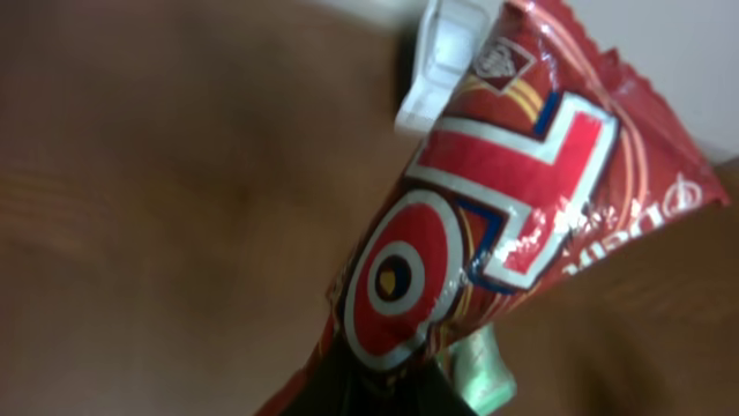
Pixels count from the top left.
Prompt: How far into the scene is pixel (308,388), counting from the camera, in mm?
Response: It's about 61 mm away.

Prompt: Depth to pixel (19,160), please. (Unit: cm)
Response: Its depth is about 28.1 cm.

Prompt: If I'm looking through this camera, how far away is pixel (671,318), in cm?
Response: It's about 55.8 cm away.

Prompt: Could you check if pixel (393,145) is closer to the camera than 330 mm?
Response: Nope

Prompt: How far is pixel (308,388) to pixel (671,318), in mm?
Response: Around 691 mm, point to point.

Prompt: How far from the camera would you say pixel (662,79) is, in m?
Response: Somewhere near 0.569 m.

